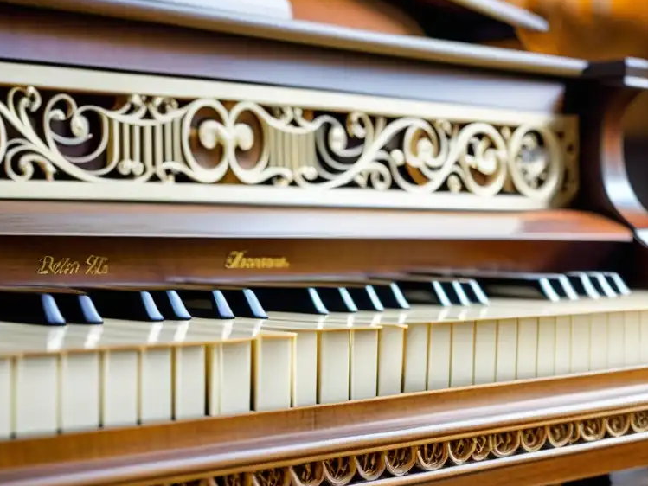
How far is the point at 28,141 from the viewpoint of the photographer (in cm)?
137

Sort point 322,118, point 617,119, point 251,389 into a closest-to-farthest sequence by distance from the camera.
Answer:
point 251,389, point 322,118, point 617,119

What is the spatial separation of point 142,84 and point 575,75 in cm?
91

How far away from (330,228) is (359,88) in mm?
256

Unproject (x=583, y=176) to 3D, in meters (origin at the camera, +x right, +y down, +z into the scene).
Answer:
(0.50, -0.13, 2.07)

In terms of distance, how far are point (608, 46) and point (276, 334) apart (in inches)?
207

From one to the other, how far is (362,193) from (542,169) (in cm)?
44

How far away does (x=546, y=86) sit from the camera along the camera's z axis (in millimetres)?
2008

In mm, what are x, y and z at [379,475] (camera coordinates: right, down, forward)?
(61, 254, 1178)

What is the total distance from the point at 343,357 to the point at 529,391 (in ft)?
1.02

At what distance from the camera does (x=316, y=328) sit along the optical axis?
1.15m

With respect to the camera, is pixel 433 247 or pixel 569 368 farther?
pixel 433 247

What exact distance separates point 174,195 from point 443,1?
734mm

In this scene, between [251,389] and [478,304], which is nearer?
[251,389]

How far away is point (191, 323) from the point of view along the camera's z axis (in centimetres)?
118

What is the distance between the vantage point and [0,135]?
134 cm

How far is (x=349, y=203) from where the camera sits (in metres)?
1.70

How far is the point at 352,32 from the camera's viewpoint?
168cm

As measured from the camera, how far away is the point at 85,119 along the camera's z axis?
1424 millimetres

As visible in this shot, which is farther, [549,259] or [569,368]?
[549,259]

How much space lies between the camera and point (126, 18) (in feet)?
4.75

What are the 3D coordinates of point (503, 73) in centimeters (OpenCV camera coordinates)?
(32, -30, 194)

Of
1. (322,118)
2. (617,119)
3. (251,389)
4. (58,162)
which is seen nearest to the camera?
(251,389)
